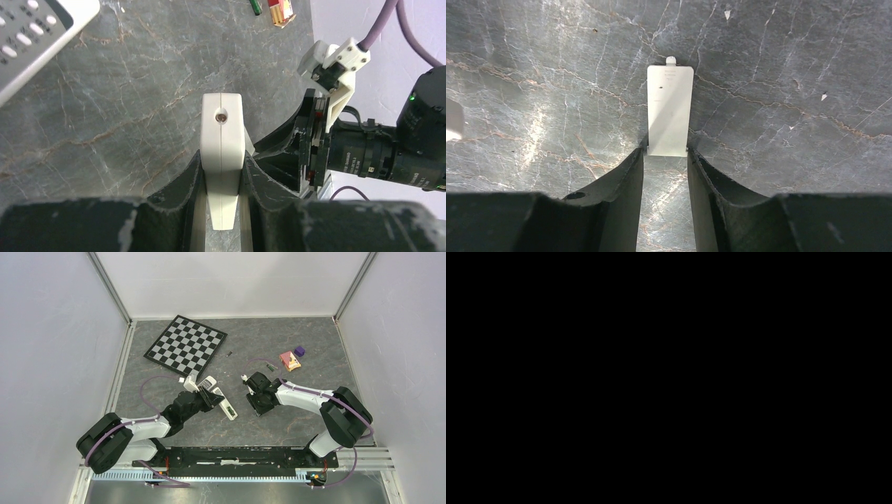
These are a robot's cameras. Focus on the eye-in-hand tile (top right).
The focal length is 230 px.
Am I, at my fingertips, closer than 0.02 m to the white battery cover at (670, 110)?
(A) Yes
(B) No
(B)
